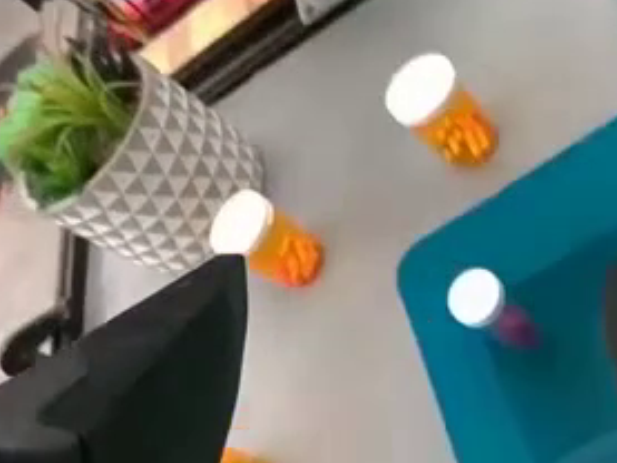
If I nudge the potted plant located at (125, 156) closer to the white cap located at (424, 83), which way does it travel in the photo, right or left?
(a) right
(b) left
a

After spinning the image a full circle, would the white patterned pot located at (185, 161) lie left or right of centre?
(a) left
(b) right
a

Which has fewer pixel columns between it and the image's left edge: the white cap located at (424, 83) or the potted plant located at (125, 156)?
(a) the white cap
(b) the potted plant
b

